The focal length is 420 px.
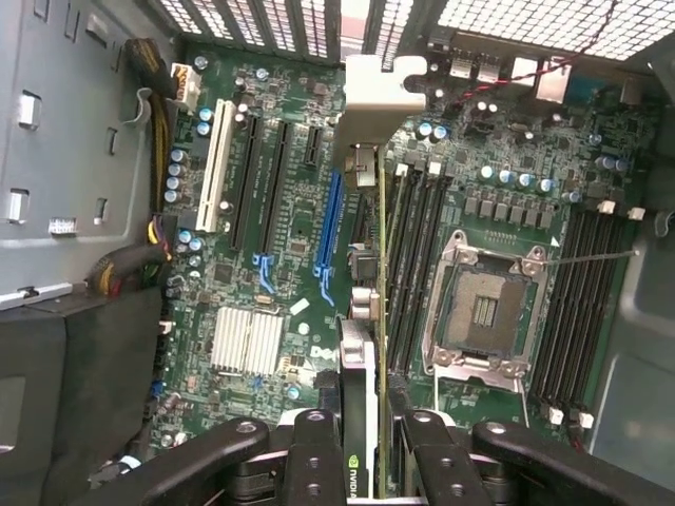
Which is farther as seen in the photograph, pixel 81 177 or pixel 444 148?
pixel 444 148

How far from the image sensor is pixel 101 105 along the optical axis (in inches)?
8.20

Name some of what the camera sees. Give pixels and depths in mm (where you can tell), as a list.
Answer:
- gpu [366, 348]
- motherboard [286, 211]: 283 mm

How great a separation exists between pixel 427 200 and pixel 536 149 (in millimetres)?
82

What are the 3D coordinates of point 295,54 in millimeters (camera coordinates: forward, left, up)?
(266, 26, 131)

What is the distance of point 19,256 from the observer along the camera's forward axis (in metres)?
0.172

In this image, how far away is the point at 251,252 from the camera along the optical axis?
285mm

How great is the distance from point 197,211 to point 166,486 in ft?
0.742

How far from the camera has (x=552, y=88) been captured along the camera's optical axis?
249mm

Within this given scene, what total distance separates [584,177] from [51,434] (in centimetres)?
33.7

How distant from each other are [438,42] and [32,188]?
0.229 meters

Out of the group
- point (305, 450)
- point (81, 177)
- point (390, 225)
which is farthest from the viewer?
point (390, 225)

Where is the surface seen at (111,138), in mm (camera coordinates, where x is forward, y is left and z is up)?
(223, 122, 65)

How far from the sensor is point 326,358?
0.290 m

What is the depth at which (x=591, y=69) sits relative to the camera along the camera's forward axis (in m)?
0.253

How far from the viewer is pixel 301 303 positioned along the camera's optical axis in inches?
11.30

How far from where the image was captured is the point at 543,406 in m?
0.277

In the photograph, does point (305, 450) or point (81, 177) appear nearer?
point (305, 450)
